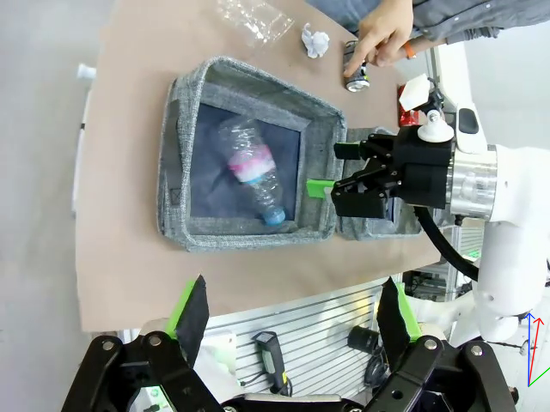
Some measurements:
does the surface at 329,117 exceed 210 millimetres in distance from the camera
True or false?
True

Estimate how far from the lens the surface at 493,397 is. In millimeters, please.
About 62 millimetres

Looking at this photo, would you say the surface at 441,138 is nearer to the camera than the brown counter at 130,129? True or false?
True

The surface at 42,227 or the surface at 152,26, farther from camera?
The surface at 42,227

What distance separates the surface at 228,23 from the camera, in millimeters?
About 431 millimetres

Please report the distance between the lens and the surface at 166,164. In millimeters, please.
About 352 millimetres

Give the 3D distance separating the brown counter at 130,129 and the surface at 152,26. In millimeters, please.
About 151 millimetres

